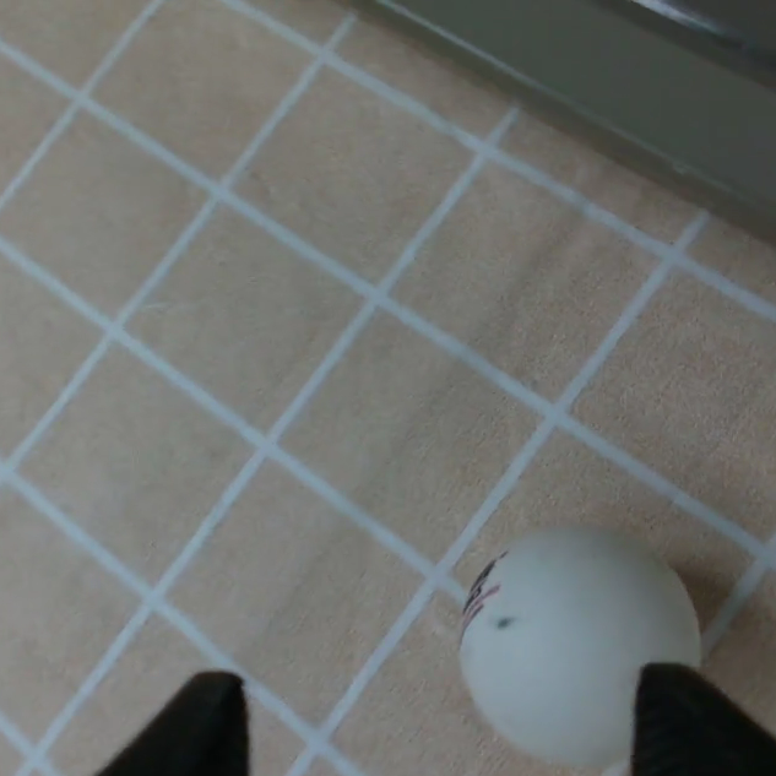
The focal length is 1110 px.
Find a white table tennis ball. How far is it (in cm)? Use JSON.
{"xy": [579, 611], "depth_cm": 17.3}
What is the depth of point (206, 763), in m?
0.099
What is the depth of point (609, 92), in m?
0.139
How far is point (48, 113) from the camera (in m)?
0.271
